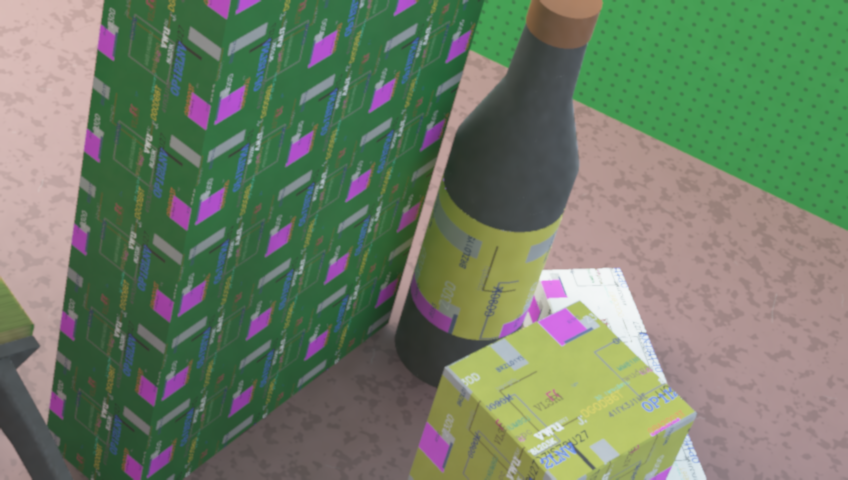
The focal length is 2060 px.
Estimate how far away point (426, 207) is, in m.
1.123
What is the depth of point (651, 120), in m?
1.276
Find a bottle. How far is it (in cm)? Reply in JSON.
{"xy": [499, 198], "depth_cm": 94.0}
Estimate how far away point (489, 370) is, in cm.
77.6
